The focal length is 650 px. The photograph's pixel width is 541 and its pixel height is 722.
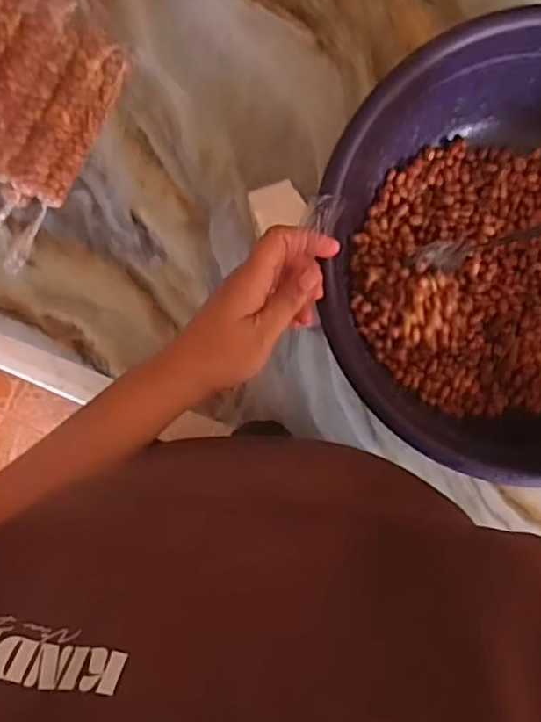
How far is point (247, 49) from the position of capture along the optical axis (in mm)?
591

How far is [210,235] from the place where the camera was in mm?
590

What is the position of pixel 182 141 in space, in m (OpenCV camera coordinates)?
(-0.075, -0.186, 0.593)

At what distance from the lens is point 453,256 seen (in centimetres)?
50.9

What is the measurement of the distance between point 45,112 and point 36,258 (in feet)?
0.386

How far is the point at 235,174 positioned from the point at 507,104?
234 millimetres

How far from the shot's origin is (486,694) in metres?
0.188

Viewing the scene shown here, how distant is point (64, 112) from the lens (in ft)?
1.830

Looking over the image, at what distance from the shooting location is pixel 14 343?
599 mm

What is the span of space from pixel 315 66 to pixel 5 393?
3.186ft

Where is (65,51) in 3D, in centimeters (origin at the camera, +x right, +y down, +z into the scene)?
(-16.3, -24.3, 56.0)

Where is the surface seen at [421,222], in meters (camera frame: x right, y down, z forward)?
(0.130, -0.113, 0.559)

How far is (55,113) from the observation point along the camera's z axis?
55.7cm

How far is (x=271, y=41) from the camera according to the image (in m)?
0.590

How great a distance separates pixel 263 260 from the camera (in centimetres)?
42.8
